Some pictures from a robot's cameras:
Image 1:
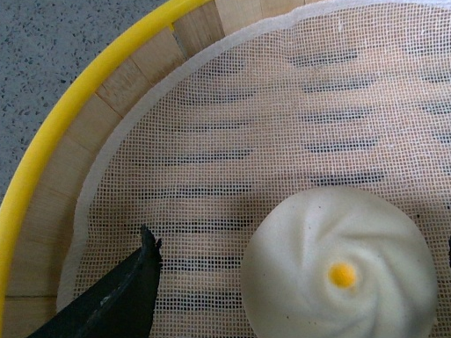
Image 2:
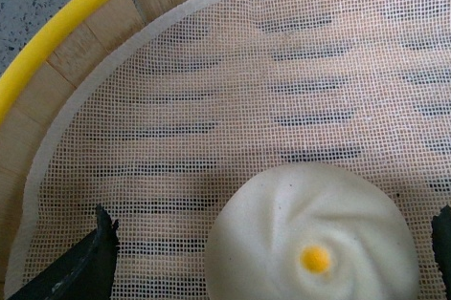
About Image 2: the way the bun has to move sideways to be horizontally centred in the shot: left.
